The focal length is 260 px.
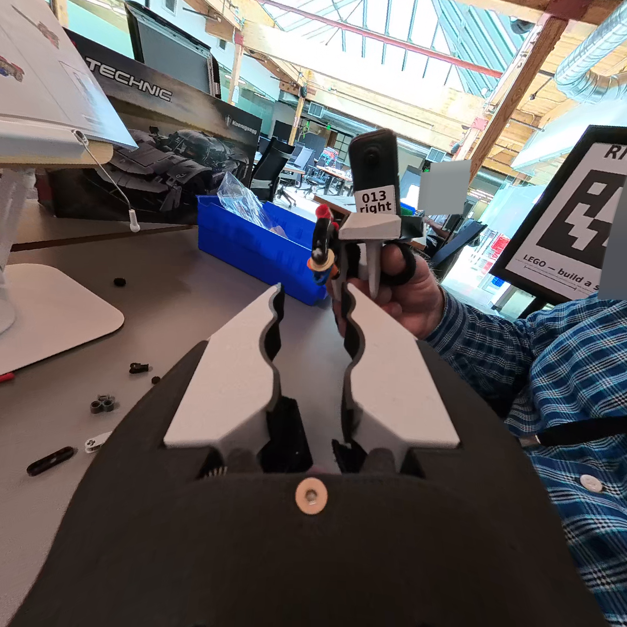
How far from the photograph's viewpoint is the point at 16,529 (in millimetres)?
154

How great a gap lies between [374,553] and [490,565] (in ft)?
0.059

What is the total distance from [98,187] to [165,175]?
0.119 metres

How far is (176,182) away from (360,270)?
1.699ft

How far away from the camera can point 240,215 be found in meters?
0.493

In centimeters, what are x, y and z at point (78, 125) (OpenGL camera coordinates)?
(-22.5, 18.1, -25.3)

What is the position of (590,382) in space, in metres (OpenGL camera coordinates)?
(0.249, -0.062, -0.236)

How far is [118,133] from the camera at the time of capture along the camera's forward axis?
312 mm

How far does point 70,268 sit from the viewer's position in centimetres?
35.6

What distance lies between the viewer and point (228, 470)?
5.7cm

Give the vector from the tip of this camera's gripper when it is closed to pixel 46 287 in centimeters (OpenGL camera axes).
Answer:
(-31.6, 1.6, -15.9)

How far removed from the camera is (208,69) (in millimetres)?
738

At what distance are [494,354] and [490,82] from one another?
6.287m

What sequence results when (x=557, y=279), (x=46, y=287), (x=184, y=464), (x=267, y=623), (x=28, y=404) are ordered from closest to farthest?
(x=267, y=623), (x=184, y=464), (x=28, y=404), (x=46, y=287), (x=557, y=279)

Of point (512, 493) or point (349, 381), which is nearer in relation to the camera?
point (512, 493)

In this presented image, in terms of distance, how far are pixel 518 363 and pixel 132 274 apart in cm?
56.9

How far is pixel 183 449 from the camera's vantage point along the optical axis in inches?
2.39

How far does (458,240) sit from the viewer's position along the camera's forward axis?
2049mm

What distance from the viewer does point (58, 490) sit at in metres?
0.174

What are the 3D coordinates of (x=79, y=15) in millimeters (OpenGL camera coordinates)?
(-3515, 4477, -3952)

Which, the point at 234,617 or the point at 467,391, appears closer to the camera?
the point at 234,617

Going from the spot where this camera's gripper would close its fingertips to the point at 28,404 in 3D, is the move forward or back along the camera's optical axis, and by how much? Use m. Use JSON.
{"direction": "forward", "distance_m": 0.058}

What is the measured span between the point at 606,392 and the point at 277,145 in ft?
8.064

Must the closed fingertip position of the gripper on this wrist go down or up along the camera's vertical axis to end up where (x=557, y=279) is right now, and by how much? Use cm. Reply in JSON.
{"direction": "up", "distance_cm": 5.6}

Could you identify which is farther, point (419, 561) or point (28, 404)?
point (28, 404)

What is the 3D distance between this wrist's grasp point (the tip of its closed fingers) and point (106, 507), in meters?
0.121

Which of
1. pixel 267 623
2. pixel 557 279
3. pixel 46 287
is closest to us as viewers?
pixel 267 623
